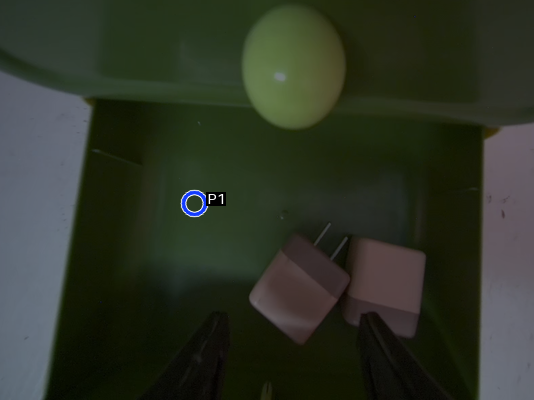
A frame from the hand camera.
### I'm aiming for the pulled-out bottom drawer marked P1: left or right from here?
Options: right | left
left

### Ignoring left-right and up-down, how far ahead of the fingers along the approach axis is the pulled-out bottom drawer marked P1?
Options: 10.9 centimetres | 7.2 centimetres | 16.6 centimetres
7.2 centimetres

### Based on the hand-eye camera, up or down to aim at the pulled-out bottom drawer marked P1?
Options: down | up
up

